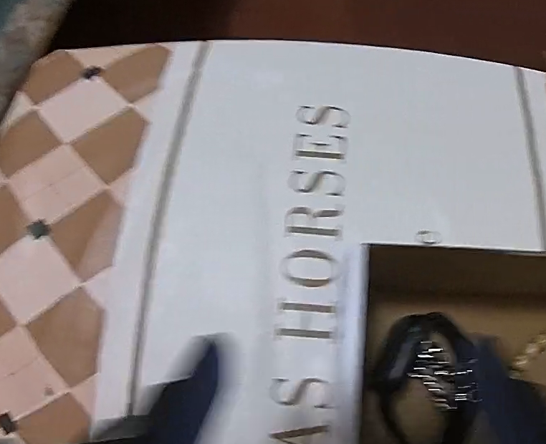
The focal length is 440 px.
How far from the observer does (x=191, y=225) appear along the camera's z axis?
24.4cm

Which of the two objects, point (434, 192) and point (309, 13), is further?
point (309, 13)

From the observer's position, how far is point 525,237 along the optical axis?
22.6cm

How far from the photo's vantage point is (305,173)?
25.0cm

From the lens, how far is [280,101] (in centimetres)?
27.0

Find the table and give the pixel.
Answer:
[226,140]

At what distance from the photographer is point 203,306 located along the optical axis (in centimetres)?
22.7

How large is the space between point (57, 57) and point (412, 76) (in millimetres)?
270

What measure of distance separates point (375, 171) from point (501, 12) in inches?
37.45

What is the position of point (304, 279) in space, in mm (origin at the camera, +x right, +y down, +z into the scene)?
(16, 30, 228)

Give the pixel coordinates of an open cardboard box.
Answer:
[357,384]

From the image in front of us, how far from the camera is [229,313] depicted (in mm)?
225

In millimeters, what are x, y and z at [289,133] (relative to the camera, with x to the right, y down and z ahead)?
(9, -53, 261)

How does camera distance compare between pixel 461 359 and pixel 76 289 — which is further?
pixel 76 289

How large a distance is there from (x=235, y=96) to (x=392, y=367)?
0.620 feet

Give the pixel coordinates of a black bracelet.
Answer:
(415, 405)

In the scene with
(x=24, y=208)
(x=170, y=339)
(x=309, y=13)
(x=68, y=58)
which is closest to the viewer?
(x=170, y=339)

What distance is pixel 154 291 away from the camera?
0.231 meters

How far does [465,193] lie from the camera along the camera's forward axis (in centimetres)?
23.9

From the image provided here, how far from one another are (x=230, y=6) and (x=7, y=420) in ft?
3.110
